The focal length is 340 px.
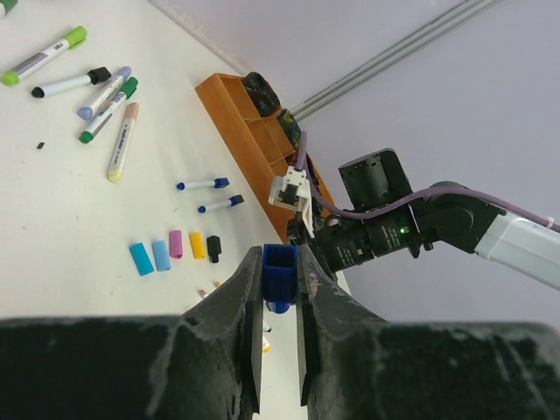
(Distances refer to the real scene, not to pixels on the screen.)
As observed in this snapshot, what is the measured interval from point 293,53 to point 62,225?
0.67m

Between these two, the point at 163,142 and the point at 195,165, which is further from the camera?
the point at 195,165

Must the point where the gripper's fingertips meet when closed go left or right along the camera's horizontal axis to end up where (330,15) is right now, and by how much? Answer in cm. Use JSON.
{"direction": "right", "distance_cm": 9.8}

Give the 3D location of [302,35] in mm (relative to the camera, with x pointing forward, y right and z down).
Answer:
(751, 37, -385)

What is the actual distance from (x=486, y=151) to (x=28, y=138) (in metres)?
0.83

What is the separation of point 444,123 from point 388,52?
9.55 inches

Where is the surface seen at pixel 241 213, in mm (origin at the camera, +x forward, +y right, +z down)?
(529, -67, 7)

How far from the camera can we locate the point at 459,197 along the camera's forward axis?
362 millimetres

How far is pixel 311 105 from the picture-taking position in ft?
3.20

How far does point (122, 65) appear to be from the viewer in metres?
0.43

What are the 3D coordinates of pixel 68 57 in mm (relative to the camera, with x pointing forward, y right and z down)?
(358, -230, -162)

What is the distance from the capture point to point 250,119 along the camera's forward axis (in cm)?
59.7

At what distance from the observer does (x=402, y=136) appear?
0.86 m

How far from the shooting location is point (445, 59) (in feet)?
2.72

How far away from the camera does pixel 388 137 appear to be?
2.872 ft

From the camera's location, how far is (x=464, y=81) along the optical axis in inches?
31.61

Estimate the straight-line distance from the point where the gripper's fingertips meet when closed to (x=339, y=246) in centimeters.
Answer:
26.2

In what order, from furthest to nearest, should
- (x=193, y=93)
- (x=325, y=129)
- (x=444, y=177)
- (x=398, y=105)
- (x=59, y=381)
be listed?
(x=325, y=129) → (x=398, y=105) → (x=444, y=177) → (x=193, y=93) → (x=59, y=381)

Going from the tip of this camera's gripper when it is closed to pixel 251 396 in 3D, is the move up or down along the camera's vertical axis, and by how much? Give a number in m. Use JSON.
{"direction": "down", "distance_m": 0.024}

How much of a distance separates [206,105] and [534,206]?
2.269 ft

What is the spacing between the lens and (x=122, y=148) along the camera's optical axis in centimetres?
35.9

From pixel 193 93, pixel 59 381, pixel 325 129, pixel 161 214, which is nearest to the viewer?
pixel 59 381

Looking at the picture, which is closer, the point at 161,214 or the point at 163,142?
the point at 161,214

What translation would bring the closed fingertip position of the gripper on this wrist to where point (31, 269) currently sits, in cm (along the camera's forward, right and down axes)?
(9.3, -18.0, 2.4)

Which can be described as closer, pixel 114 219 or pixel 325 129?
pixel 114 219

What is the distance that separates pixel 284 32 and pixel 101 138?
52.1 centimetres

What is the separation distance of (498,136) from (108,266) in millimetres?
810
